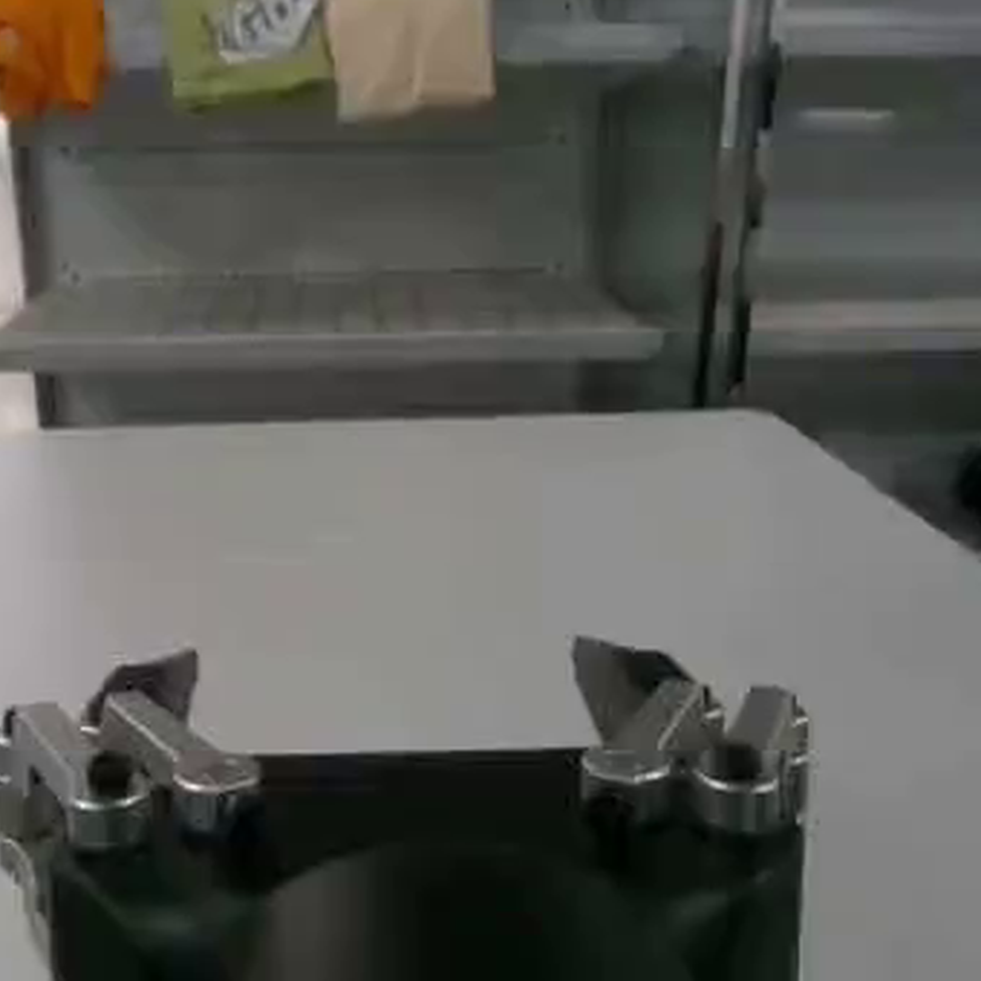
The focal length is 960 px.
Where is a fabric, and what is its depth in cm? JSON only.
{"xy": [405, 21], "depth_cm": 110.7}
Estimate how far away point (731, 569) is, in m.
0.482
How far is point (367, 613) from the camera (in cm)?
44.8
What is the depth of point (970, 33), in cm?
113.4
